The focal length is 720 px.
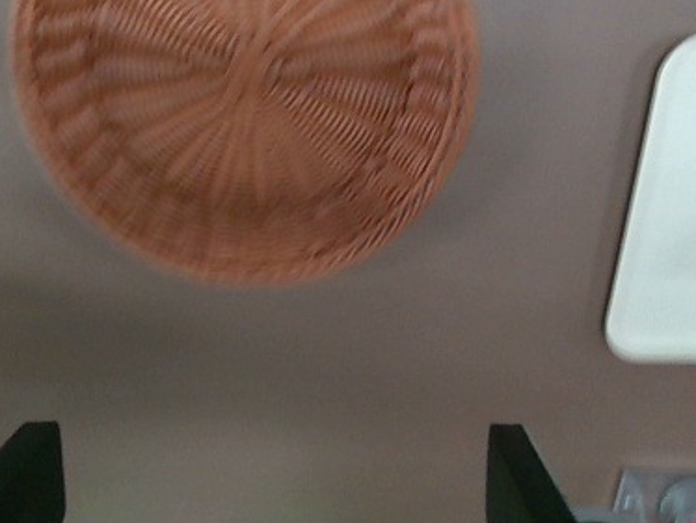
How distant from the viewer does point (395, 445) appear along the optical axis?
2.141ft

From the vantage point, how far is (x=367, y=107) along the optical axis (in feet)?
1.64

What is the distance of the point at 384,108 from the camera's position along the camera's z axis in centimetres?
50.1

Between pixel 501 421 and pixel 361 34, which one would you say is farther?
pixel 501 421

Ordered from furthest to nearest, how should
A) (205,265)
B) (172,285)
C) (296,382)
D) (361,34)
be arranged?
(296,382) > (172,285) > (205,265) > (361,34)

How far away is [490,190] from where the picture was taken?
54.9 cm

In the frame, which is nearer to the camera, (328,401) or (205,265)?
(205,265)

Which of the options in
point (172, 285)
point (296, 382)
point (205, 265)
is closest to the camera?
point (205, 265)

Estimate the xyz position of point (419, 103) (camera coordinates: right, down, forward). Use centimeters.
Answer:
(4.9, -10.8, 48.7)

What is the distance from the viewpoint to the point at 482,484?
677 millimetres

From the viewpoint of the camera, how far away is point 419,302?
1.932ft

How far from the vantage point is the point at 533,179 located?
54.6 centimetres

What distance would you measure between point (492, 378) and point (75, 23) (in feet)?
1.41

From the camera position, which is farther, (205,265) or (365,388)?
(365,388)

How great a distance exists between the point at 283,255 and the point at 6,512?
1.292 ft

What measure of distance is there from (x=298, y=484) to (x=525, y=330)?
9.73 inches

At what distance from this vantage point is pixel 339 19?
1.549ft

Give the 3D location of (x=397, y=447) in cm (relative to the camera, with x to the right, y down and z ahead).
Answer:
(4.3, 16.3, 65.4)

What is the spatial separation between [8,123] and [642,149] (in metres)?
0.47

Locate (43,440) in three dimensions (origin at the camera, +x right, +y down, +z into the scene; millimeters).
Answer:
(-59, 34, 141)

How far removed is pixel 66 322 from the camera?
1.914 feet

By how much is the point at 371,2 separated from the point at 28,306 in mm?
357

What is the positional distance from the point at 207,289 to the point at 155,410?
127mm
